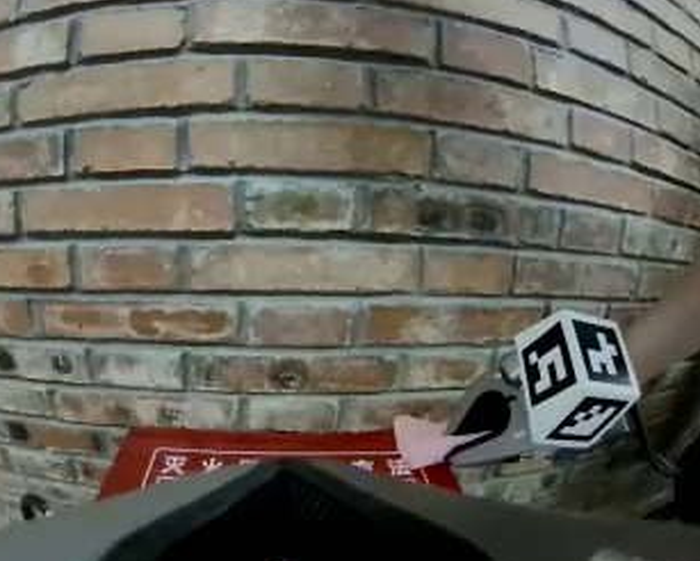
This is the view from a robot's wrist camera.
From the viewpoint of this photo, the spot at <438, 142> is 342 millimeters away.
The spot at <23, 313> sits 276 millimeters from the camera.
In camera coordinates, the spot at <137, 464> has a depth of 274 millimeters.
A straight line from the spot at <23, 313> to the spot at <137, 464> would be 218 millimeters long.
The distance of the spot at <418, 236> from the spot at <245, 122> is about 204 millimeters.
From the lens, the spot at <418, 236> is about 360 millimeters away.
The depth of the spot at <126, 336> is 313 millimeters.
